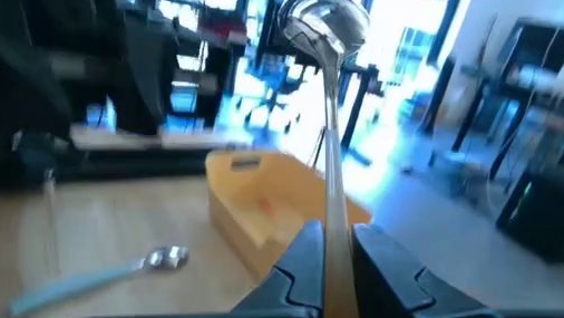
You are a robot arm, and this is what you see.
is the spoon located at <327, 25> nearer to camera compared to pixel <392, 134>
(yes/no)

Yes.

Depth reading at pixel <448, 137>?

14.0 feet.

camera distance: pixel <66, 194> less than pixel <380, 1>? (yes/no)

Yes.

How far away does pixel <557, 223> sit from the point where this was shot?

7.3 feet.

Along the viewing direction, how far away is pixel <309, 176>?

1.7 feet.

